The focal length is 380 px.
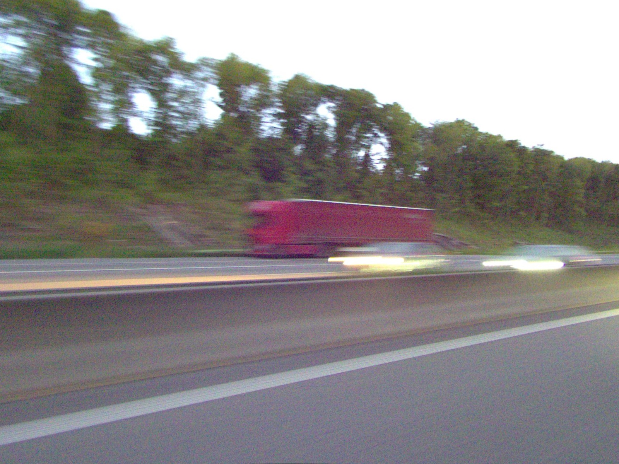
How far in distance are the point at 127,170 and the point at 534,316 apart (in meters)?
54.1

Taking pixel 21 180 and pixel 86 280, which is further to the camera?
pixel 21 180

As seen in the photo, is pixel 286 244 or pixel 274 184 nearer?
pixel 286 244

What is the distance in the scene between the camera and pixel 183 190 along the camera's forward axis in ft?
169

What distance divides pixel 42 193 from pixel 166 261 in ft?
85.3

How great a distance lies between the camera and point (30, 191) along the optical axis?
115 ft

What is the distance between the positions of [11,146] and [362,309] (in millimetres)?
51588

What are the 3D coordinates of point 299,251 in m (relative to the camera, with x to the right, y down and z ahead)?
(-0.73, 1.29, 26.72)

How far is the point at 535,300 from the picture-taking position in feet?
25.8

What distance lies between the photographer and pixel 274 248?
1016 inches

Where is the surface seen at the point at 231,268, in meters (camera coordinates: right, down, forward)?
(-3.79, 1.68, 18.36)

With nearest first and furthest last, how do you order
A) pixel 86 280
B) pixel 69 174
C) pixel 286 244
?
pixel 86 280
pixel 286 244
pixel 69 174

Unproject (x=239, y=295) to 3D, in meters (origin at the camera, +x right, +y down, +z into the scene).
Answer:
(-0.82, 0.72, 4.43)

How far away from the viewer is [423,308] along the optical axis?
619 cm

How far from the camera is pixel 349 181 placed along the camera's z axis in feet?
233

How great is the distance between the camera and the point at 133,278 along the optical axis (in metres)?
13.6

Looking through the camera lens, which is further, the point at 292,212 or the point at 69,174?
the point at 69,174

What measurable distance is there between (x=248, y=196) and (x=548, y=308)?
46634mm

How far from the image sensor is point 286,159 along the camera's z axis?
198 feet

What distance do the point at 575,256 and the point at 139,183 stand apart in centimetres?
4531

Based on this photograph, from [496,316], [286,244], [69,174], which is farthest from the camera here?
[69,174]

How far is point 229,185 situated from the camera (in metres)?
53.5

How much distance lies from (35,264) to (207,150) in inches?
1920
